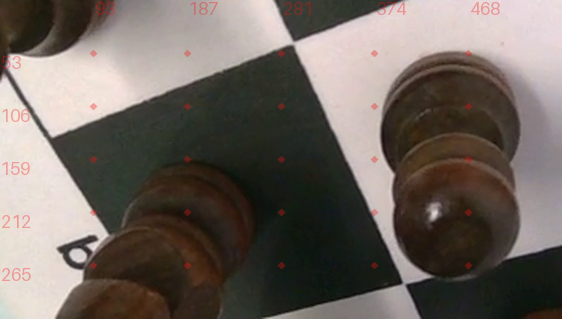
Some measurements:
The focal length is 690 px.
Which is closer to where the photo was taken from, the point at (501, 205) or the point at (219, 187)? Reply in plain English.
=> Going with the point at (501, 205).
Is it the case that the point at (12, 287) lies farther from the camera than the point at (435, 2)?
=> yes
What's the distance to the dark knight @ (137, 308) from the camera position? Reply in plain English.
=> Estimated at 0.068 m.
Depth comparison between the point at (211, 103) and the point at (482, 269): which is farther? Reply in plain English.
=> The point at (211, 103) is the more distant one.
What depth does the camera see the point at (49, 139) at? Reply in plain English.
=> The camera is 0.094 m from the point at (49, 139).
